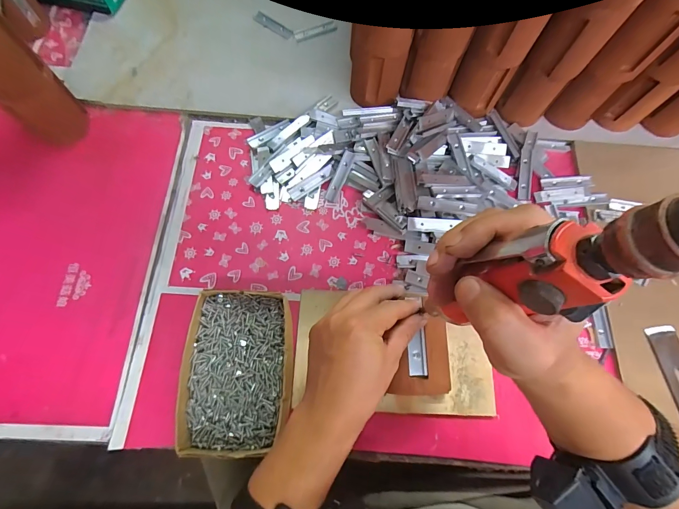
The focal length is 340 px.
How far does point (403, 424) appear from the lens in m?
0.41

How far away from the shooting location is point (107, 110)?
530 millimetres

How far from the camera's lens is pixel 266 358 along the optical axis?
396 millimetres

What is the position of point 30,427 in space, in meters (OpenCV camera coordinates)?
(-0.352, 0.197, 0.388)

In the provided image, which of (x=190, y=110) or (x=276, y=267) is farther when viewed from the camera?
(x=190, y=110)

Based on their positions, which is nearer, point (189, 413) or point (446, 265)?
point (446, 265)

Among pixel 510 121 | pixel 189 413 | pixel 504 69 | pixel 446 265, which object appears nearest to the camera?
pixel 446 265

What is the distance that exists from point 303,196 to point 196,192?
0.16 meters

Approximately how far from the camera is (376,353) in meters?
0.30

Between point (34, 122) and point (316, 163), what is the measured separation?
1.256ft

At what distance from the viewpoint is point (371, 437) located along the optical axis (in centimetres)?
40.7

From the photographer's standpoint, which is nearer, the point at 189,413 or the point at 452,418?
the point at 189,413

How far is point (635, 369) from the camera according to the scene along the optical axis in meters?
0.42

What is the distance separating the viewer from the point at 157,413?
0.40m

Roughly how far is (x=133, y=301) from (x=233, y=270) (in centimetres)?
13.1

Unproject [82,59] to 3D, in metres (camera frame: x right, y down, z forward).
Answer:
(-0.419, -0.318, 0.554)

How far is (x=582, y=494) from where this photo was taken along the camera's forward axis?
227 millimetres

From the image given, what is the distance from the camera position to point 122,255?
0.46 m

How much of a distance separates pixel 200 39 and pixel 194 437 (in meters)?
0.60

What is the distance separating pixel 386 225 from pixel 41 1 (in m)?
0.69

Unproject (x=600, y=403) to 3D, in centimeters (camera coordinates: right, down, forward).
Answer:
(17.3, 9.9, 22.6)

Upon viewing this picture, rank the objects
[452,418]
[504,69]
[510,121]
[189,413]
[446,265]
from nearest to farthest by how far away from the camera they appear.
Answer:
[446,265]
[189,413]
[452,418]
[504,69]
[510,121]

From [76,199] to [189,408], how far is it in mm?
352
